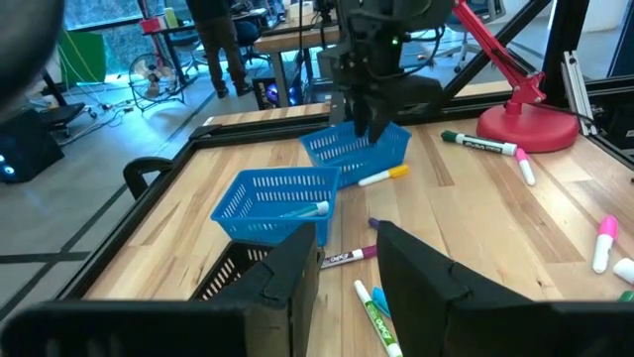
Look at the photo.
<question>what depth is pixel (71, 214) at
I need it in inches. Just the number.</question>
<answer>89.8</answer>
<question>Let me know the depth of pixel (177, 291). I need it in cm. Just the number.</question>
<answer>38.3</answer>
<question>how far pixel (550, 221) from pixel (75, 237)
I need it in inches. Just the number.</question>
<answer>98.1</answer>
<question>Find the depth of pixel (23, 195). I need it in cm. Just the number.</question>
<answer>263.9</answer>
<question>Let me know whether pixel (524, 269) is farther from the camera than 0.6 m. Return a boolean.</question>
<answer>False</answer>
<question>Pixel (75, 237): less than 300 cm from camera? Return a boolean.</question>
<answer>True</answer>
